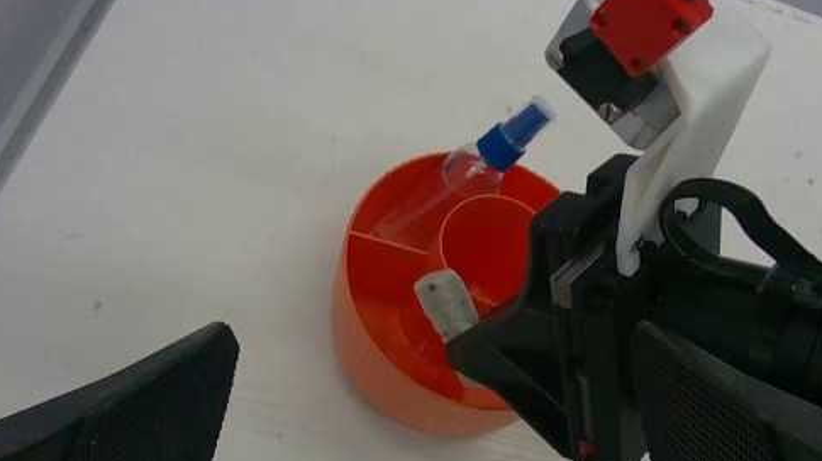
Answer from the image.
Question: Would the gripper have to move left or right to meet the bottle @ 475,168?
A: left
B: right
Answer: B

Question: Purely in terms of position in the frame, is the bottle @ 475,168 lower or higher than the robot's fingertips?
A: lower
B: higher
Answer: B

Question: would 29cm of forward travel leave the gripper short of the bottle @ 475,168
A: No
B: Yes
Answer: A

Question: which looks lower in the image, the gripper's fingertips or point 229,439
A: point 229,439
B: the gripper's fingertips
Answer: A

